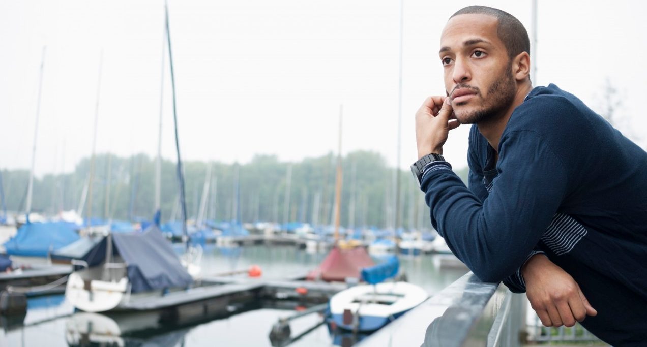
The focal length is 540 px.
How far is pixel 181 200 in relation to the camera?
16.2 meters

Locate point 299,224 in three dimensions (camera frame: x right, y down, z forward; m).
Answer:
(-2.95, 6.28, 65.75)

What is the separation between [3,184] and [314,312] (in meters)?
26.9

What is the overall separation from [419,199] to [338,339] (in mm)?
51817

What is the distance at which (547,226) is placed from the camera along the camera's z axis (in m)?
1.15

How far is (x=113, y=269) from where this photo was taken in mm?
13312

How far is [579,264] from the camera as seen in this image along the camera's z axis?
1285mm

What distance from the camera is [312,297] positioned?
1631cm

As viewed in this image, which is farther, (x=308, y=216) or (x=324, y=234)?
(x=308, y=216)

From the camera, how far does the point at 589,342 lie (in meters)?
6.77

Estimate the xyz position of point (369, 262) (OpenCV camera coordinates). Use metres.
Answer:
(1.61, 3.11, 18.78)

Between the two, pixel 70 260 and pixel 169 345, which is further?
pixel 70 260

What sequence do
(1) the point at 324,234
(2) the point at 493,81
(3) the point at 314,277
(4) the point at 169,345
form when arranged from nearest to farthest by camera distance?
(2) the point at 493,81 → (4) the point at 169,345 → (3) the point at 314,277 → (1) the point at 324,234

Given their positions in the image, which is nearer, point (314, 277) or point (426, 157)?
point (426, 157)

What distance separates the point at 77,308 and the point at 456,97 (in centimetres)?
1460

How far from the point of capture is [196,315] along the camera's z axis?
551 inches

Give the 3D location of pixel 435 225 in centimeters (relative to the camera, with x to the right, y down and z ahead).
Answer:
(29, 14, 139)

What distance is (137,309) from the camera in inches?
516

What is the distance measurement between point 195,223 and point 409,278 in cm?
3293

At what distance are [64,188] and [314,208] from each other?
31.5m

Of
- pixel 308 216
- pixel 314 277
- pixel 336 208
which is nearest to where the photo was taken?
pixel 314 277

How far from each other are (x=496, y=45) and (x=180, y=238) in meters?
47.3

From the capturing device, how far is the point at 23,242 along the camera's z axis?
2311cm
